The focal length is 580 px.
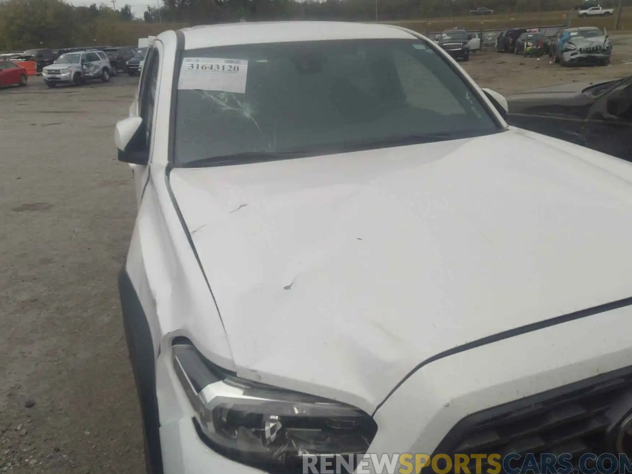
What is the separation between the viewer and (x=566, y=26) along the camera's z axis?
131 feet

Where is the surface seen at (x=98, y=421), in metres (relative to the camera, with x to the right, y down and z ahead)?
(-1.04, 0.88, 2.77)

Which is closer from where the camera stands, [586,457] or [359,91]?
[586,457]

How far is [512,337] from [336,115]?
5.77 feet

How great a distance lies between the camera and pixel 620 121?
3.90m

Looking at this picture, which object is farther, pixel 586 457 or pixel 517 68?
pixel 517 68

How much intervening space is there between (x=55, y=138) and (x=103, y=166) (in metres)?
4.14

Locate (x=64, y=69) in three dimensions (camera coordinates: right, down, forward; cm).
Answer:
(-1233, -824, 2821)

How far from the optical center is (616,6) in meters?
74.1

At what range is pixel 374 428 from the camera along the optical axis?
1.30 meters

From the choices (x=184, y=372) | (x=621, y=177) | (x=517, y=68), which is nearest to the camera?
(x=184, y=372)

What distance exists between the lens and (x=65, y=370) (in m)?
3.20

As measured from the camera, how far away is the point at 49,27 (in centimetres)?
5295

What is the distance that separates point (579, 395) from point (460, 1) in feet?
276

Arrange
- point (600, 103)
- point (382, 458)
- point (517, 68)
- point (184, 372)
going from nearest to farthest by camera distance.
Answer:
point (382, 458), point (184, 372), point (600, 103), point (517, 68)

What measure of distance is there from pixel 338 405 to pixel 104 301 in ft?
10.2

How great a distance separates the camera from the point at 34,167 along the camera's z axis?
28.9 ft

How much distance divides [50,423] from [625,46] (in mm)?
37629

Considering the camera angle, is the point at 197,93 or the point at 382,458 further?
the point at 197,93

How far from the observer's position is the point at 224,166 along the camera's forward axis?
8.18 feet

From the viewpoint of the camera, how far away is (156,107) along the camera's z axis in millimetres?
2705

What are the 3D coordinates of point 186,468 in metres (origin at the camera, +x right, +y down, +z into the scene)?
(-0.31, 0.54, 1.37)

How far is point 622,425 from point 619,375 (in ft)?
0.39
